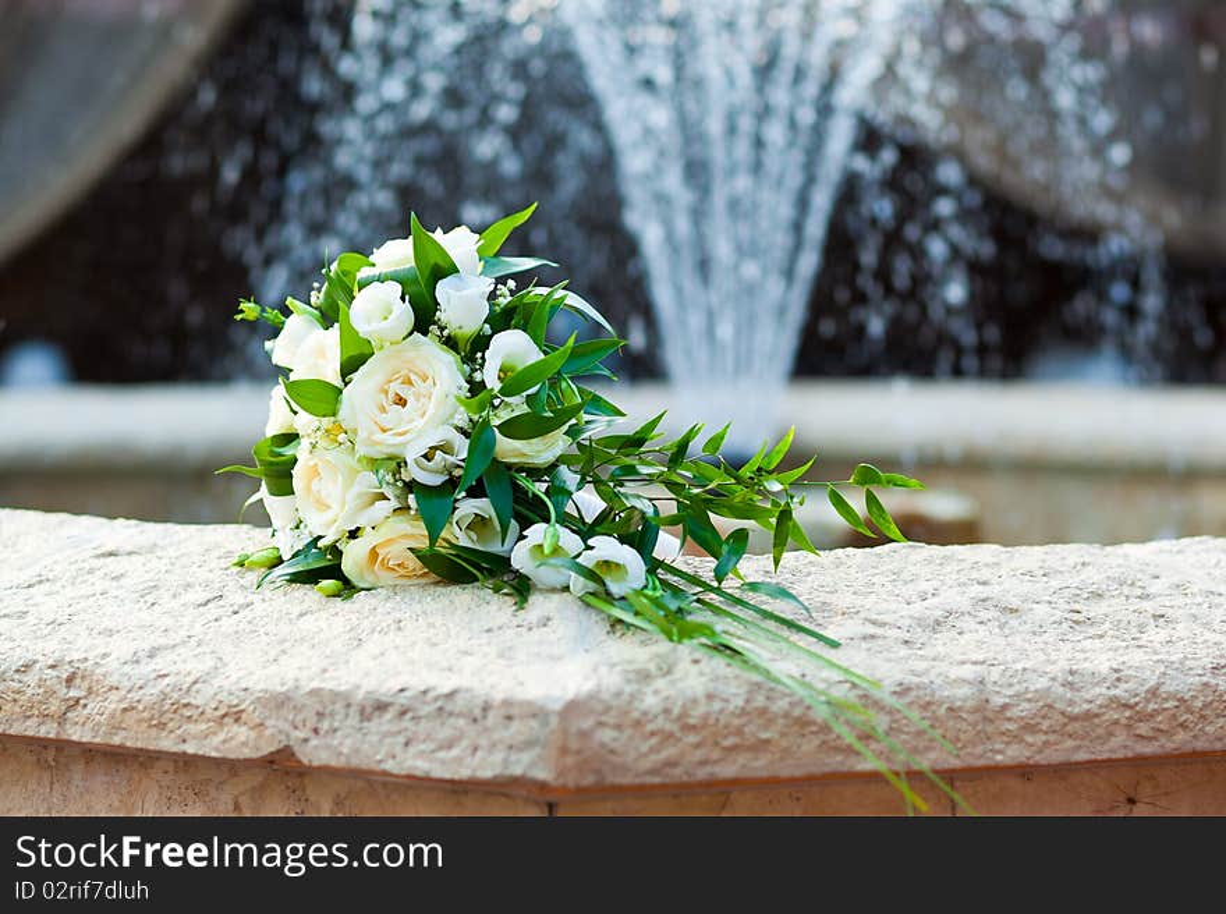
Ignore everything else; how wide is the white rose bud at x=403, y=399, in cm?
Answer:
About 7 centimeters.
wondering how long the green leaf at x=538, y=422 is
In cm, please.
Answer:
About 5 centimeters.
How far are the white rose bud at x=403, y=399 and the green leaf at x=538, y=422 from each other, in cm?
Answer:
About 8 centimeters.
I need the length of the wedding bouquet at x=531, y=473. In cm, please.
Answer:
About 45 centimeters.
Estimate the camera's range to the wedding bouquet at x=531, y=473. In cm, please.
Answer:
About 123 centimeters.
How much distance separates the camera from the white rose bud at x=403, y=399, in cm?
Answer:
About 121 centimeters.
